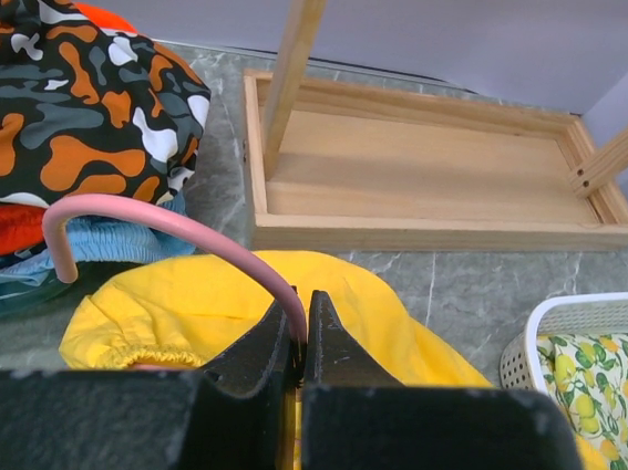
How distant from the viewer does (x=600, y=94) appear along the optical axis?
79.7cm

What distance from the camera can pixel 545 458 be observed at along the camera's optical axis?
0.029m

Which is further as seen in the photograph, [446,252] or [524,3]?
[524,3]

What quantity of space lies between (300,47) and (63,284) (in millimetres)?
275

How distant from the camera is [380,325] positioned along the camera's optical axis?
0.329 m

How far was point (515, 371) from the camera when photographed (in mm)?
447

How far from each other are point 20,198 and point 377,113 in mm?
473

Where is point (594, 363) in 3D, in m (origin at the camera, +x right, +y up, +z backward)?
(0.315, -0.144, -0.469)

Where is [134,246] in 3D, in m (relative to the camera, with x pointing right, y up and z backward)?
(-0.145, -0.009, -0.354)

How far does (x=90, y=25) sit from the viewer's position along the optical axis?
38.3cm

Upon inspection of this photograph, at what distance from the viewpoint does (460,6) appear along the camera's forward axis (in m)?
0.661

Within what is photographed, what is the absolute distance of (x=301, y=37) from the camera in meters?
0.370

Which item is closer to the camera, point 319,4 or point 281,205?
point 319,4

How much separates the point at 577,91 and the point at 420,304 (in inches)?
22.87

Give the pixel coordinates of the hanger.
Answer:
(119, 205)

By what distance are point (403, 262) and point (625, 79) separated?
595 mm

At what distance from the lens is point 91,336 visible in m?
0.258

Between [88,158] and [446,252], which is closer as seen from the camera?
[88,158]
